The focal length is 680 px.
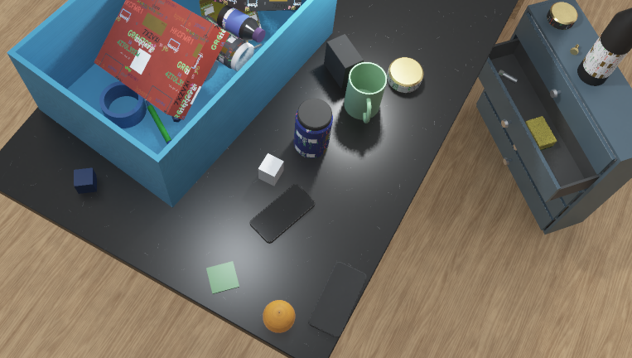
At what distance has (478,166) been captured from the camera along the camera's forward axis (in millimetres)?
2523

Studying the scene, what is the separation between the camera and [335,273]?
4.726 ft

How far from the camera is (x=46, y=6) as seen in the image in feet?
8.873

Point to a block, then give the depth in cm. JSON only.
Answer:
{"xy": [84, 181], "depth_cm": 146.0}

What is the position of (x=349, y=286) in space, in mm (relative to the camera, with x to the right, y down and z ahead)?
(69, 224, 1431)

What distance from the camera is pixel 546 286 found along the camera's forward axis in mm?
2342

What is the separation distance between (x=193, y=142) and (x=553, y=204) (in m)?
1.389

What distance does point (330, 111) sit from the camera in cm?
145.6

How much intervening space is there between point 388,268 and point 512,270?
429 millimetres

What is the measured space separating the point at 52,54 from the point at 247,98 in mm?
430

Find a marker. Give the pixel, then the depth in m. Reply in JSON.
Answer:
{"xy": [158, 123], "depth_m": 1.557}

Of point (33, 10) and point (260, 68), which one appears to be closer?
point (260, 68)

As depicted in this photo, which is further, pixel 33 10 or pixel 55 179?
pixel 33 10

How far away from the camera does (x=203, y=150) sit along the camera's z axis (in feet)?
4.744

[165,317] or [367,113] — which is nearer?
[367,113]

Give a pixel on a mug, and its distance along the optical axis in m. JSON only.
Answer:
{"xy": [365, 83], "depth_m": 1.622}

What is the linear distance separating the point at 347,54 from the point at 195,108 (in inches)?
14.81

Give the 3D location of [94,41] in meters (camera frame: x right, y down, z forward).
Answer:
(-0.510, -0.316, 1.579)

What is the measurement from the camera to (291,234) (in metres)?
1.481

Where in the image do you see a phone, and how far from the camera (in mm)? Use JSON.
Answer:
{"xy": [282, 213], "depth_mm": 1491}

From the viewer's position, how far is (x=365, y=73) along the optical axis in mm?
1585
